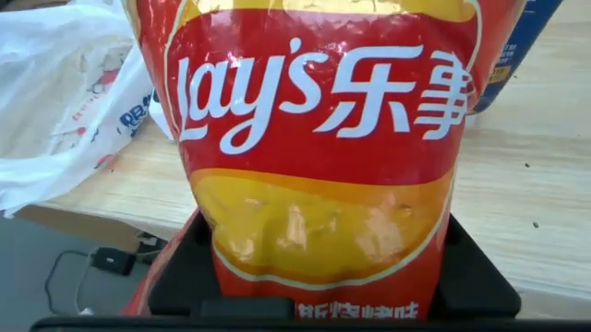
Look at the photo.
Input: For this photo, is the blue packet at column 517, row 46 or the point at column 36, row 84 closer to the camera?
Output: blue packet at column 517, row 46
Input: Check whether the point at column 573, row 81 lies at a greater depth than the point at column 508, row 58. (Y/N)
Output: Y
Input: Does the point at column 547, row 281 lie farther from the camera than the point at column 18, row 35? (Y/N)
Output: N
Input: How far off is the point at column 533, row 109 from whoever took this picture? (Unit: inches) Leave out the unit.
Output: 11.8
